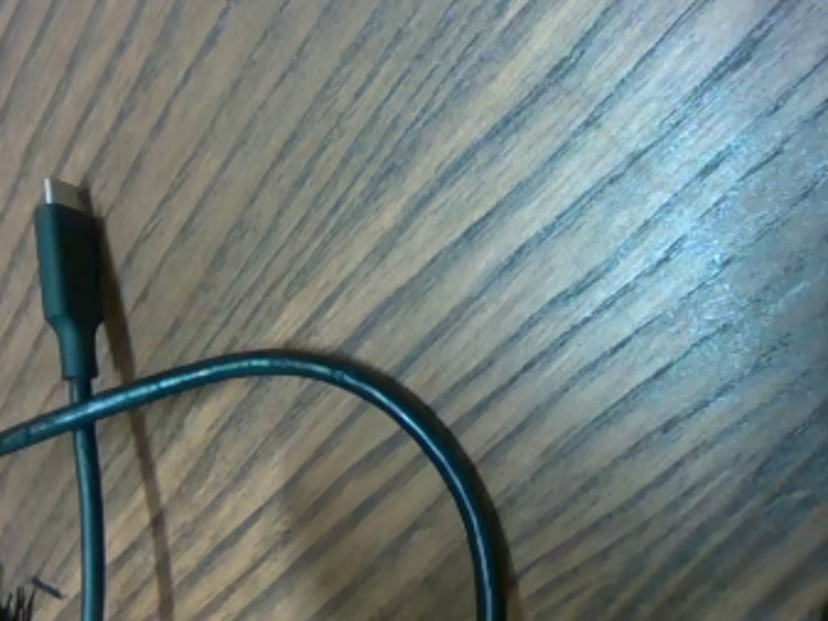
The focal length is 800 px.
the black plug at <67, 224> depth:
6.3 in
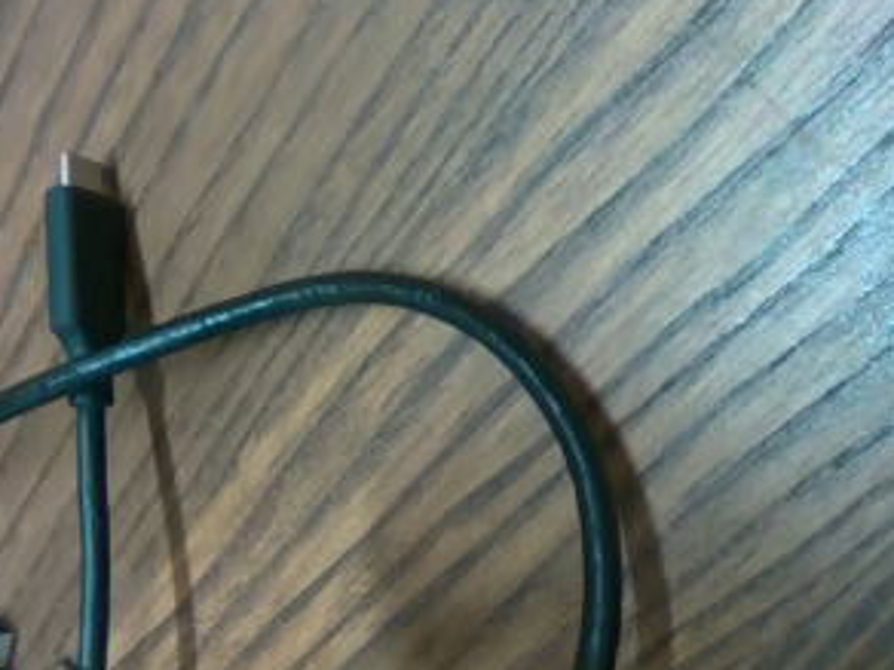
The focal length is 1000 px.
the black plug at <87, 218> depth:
6.3 in
